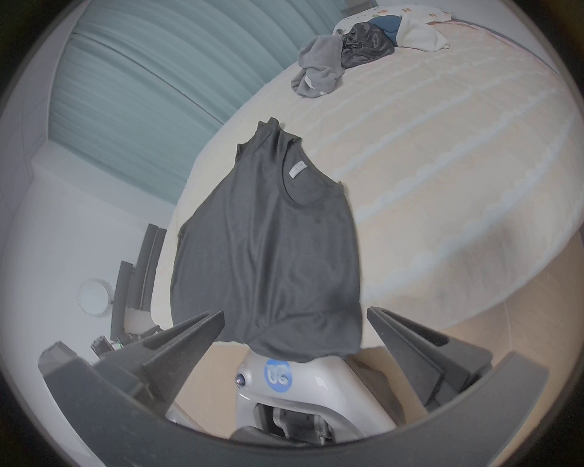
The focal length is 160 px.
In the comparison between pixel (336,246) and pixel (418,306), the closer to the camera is pixel (418,306).
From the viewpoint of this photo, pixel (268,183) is 295 millimetres away.
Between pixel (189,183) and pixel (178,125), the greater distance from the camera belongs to pixel (178,125).
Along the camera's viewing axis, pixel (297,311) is 174 millimetres out.
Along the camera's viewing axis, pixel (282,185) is 264 millimetres out.
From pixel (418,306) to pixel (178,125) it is 2060 millimetres.
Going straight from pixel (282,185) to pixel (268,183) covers 45 millimetres.
